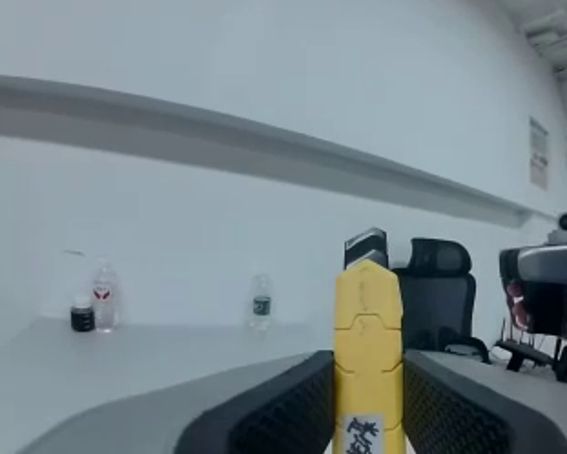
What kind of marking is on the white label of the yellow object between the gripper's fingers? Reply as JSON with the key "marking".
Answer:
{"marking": "black handwritten-style characters"}
What's the straight distance from the point located at (369, 427) over to point (392, 281)? [centimeters] A rough figure will do.
Answer:
~6 centimetres.
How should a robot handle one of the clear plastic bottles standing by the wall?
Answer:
Grip it gently around the middle and keep it upright so the thin plastic isn't crushed.
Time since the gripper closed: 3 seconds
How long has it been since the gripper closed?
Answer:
3 seconds
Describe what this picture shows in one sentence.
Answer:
A gripper with dark textured fingers holds a yellow object in a white-walled room, with bottles on a pale surface and a black office chair behind.
